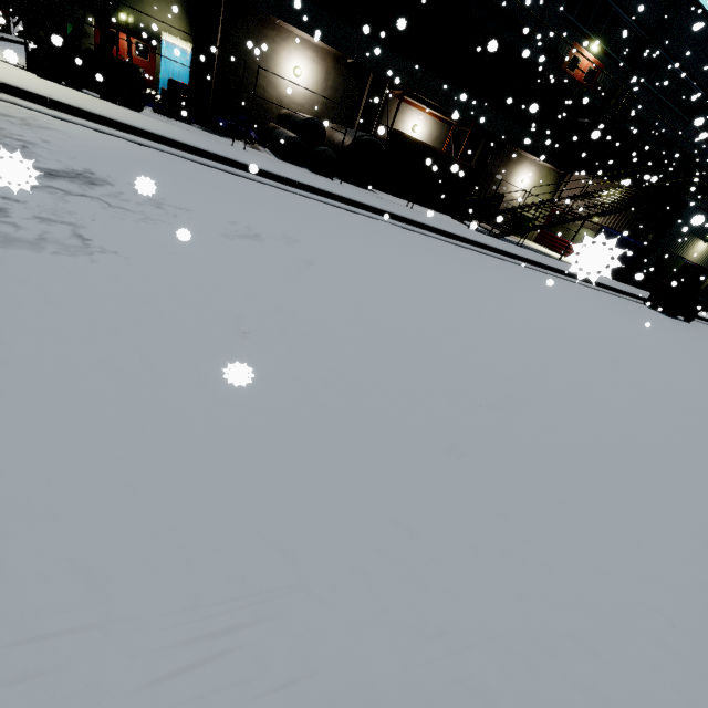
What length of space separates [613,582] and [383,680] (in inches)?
58.7

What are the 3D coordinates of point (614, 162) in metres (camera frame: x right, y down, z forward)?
(18.89, -13.92, 25.67)

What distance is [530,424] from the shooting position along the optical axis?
3.08m

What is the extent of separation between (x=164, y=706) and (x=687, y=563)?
298 centimetres

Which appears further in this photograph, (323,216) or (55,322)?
(323,216)

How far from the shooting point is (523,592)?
1692 mm

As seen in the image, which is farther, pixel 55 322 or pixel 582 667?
pixel 55 322

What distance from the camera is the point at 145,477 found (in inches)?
59.3

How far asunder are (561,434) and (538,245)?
27.4 metres

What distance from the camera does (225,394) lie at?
209 cm

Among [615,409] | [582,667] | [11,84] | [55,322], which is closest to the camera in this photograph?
[582,667]

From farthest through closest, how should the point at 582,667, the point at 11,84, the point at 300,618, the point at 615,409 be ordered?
the point at 11,84 > the point at 615,409 > the point at 582,667 > the point at 300,618

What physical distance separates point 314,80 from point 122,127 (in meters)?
13.4

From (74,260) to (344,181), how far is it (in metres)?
14.0

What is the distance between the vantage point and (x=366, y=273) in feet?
17.0

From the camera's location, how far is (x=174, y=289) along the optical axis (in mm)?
2906

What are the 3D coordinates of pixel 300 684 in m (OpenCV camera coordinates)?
(-0.17, 1.06, 1.14)

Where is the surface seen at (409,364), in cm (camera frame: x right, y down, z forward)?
(51, 10, 324)

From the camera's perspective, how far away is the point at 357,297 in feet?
14.0

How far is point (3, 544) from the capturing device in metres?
1.17

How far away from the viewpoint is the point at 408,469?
2105 mm

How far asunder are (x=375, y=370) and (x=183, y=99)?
2026cm

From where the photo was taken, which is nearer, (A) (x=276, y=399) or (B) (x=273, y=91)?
(A) (x=276, y=399)
